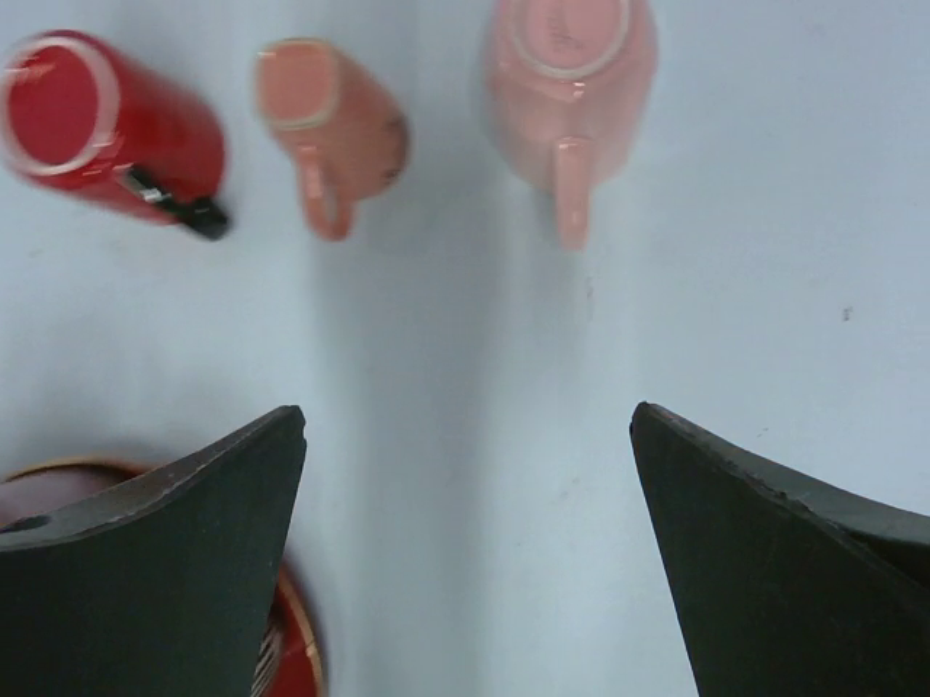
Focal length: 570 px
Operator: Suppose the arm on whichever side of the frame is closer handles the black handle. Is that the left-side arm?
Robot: yes
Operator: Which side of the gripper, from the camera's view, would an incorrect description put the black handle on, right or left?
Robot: right
